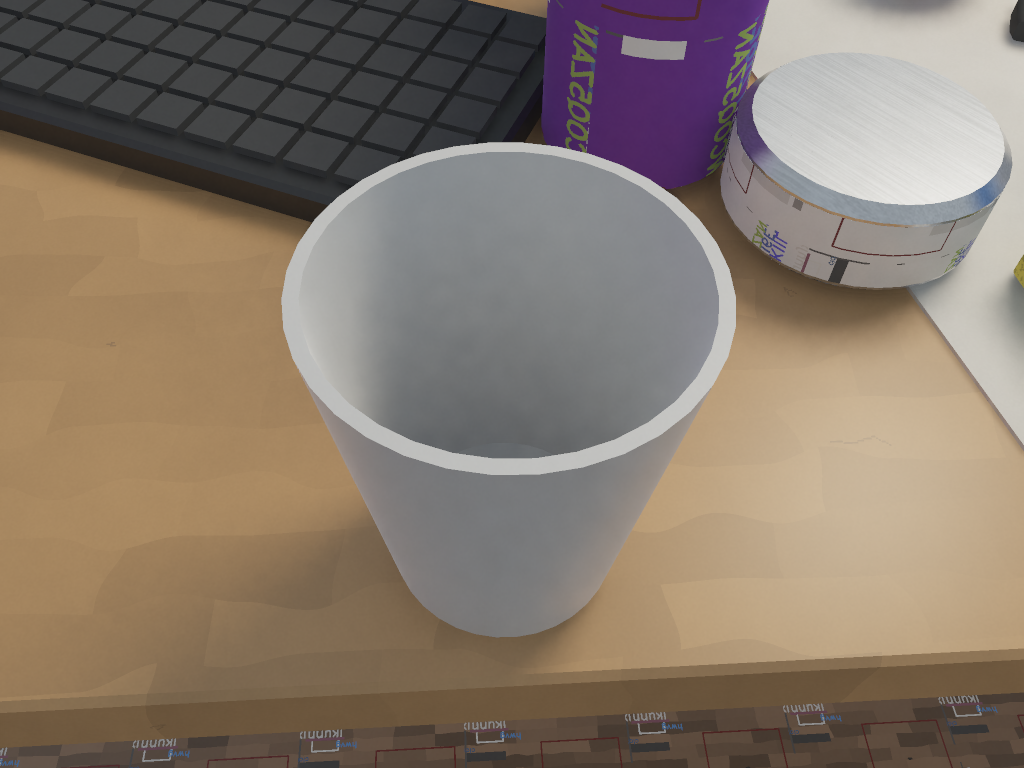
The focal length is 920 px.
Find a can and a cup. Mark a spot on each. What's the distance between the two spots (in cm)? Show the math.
Can: at (863, 170), depth ≈ 27.4 cm
Cup: at (507, 362), depth ≈ 23.0 cm
Gap across the image ≈ 12.0 cm
Depth gap = 27.4 - 23.0 = 4.4 cm
Total distance = √(gap across the image² + depth gap²) = √(12.0² + 4.4²) = 12.8 cm
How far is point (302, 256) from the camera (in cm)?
16.9
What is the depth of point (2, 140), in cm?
33.2
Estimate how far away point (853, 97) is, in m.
0.296
